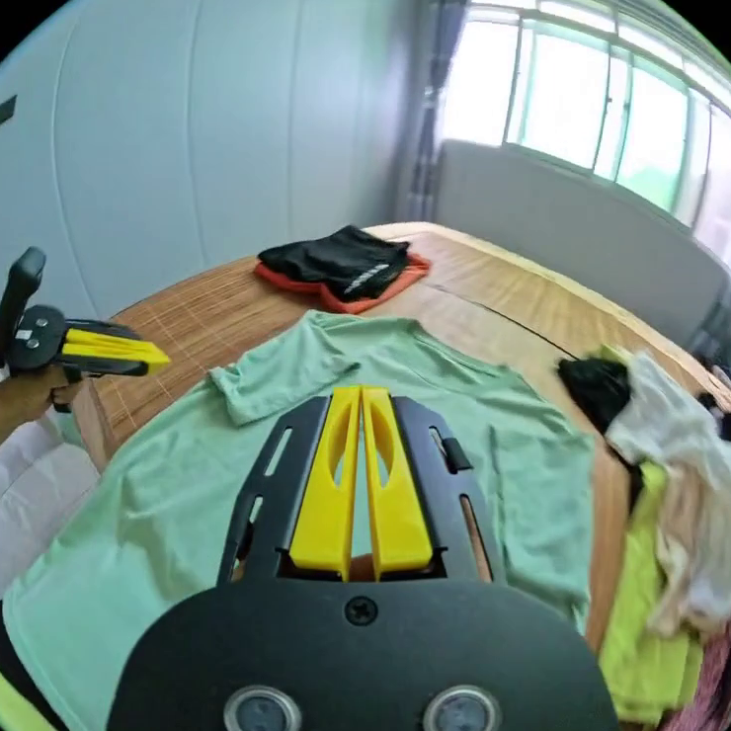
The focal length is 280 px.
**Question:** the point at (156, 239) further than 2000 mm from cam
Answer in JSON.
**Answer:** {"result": false}

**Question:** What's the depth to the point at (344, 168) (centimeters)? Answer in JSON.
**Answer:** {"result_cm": 163.3}

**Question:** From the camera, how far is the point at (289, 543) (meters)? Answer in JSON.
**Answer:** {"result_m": 0.057}

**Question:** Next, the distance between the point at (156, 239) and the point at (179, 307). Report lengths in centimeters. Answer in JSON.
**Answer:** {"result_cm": 79.3}

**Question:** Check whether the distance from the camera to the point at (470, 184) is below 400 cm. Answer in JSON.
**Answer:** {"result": true}

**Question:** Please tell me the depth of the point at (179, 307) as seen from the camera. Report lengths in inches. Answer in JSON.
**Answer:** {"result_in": 21.8}

